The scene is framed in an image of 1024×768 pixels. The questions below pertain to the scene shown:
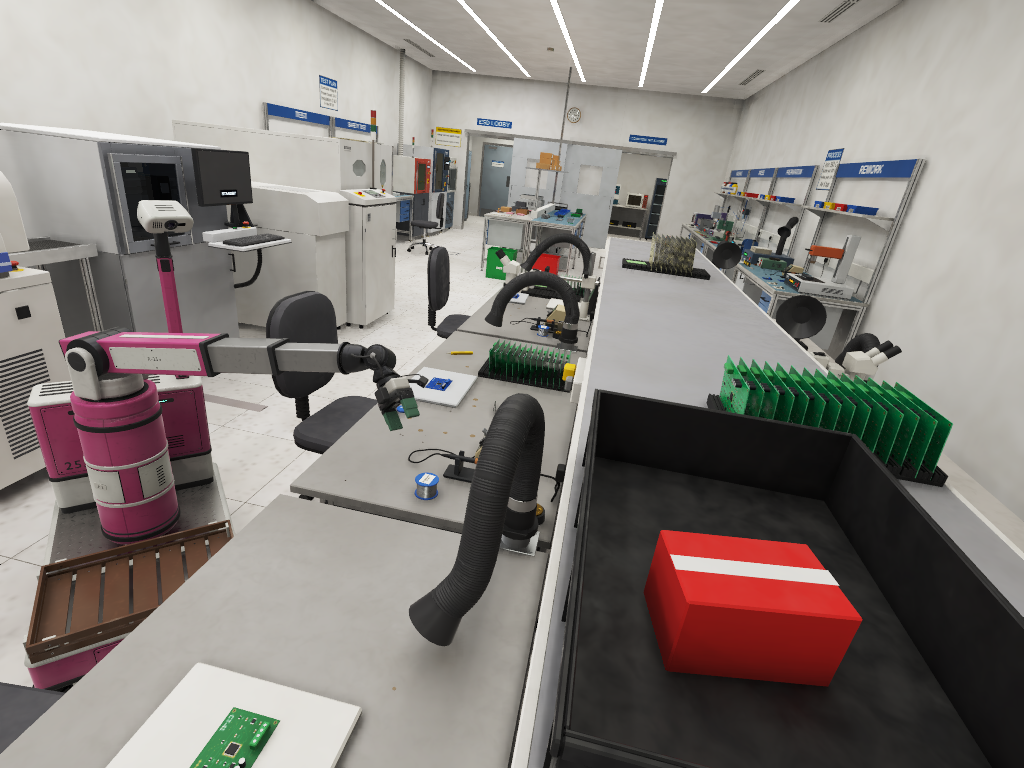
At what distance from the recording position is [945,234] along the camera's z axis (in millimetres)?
3428

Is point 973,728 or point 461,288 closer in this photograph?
point 973,728

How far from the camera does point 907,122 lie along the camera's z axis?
4.145 metres

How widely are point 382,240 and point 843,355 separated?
387.2 centimetres

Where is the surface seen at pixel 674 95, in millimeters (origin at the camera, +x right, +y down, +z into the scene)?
(3367, -5977, 10594)

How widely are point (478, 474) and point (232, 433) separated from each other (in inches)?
101.10

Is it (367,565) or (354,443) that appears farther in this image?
(354,443)

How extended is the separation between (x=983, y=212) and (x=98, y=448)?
15.068 feet

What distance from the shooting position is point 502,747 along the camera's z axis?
31.72 inches

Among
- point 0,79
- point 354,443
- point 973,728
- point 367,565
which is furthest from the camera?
point 0,79

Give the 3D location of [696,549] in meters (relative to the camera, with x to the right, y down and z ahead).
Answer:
(0.187, 0.168, 0.519)

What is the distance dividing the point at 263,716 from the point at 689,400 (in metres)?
0.968

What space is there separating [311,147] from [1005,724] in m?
4.973

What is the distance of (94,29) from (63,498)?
4519 millimetres

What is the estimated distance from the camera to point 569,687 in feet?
1.107

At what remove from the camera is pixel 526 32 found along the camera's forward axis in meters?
7.193

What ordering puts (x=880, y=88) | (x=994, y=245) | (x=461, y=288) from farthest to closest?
1. (x=461, y=288)
2. (x=880, y=88)
3. (x=994, y=245)

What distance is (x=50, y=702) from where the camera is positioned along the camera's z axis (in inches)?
39.82

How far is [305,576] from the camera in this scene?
3.537 feet

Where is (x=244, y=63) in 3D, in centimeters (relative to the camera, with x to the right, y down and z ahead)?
(-308.6, -369.8, 589.9)

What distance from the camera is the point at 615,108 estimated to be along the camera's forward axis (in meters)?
10.885

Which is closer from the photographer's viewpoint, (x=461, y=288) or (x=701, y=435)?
(x=701, y=435)

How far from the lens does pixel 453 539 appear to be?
1.232 m
